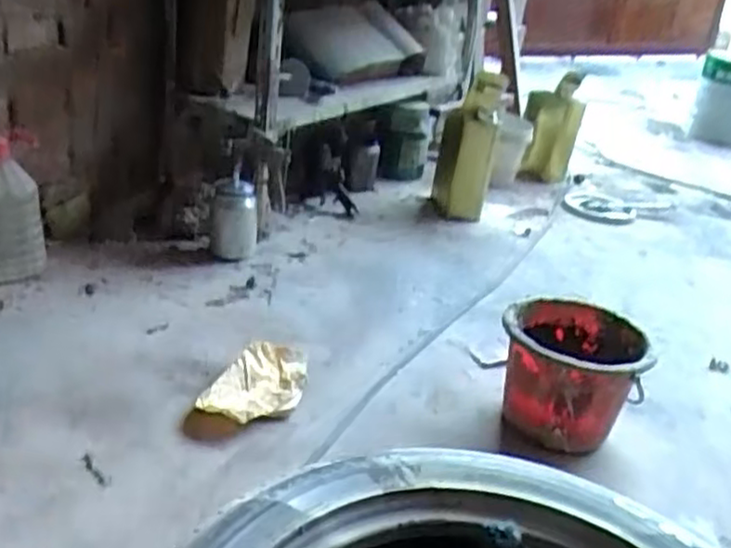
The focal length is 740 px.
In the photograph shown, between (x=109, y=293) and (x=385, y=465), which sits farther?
(x=109, y=293)

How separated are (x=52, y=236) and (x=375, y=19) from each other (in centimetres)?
88.8

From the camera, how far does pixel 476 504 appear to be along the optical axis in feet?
2.313

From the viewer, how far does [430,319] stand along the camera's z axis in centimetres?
137.9

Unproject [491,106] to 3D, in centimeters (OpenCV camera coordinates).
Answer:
(28.6, -38.1, 170.1)

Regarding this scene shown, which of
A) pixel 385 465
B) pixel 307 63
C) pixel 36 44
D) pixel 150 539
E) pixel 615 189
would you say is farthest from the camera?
pixel 615 189

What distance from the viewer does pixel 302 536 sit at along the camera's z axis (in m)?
0.643

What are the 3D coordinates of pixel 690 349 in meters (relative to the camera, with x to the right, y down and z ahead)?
(0.589, 0.137, 1.377)

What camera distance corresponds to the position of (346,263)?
156.1 centimetres

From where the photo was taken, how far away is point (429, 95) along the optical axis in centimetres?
201.9

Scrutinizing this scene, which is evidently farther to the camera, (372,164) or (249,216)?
(372,164)

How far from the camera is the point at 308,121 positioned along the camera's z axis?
158.0 cm

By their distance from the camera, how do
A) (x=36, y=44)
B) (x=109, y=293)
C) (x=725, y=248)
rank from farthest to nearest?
(x=725, y=248), (x=36, y=44), (x=109, y=293)

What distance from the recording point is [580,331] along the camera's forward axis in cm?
116.4

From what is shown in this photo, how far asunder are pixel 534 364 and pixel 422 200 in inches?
35.10

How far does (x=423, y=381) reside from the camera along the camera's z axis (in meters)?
1.229

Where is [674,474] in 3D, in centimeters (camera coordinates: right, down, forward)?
(43.8, 28.4, 107.4)

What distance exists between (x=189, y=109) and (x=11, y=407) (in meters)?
0.887

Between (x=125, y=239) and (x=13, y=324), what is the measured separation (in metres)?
0.392

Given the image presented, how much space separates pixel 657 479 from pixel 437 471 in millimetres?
488

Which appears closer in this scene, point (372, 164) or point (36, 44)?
point (36, 44)

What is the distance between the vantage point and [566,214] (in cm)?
189.6

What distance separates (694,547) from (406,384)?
22.52 inches
